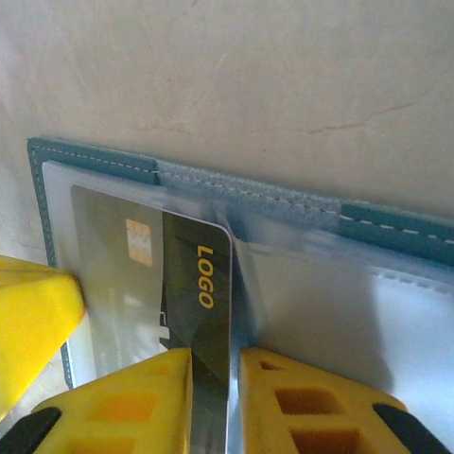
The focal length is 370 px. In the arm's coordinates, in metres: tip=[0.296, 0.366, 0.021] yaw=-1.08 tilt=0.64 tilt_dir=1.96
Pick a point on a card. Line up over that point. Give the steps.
Card: pixel (194, 285)
Going straight down, the gripper lands at: (214, 368)
Offset right in the image ≈ -0.004 m
Offset up in the image ≈ 0.024 m
Image right, in the arm's axes = (cos(yaw), sin(yaw)) = (cos(-1.08), sin(-1.08)) = (0.471, -0.882)
Image up, in the arm's axes = (-sin(yaw), cos(yaw)) = (0.882, 0.471)
Move = offset right × image right + offset up × image up = -0.004 × (0.471, -0.882) + 0.024 × (0.882, 0.471) = (0.019, 0.015) m
Target = tip + move = (0.296, 0.366) + (0.019, 0.015) = (0.315, 0.381) m
Length of the move = √(0.019² + 0.015²) = 0.024 m
Lined up before the move (within 0.02 m)? 0.024 ≥ 0.02, so no
